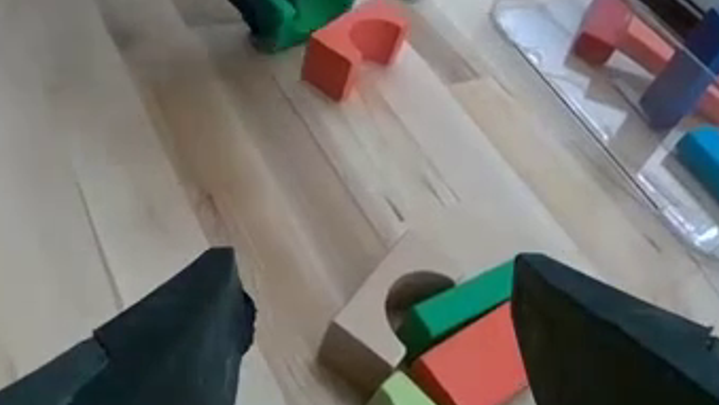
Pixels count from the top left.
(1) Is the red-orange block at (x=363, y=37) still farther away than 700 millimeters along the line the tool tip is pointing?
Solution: No
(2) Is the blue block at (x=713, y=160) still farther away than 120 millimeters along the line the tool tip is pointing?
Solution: Yes
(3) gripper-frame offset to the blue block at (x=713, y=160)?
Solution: Right by 215 millimeters, down by 85 millimeters and forward by 277 millimeters
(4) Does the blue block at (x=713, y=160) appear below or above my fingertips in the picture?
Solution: Above
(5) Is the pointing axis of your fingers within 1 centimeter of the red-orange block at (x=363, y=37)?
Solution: No
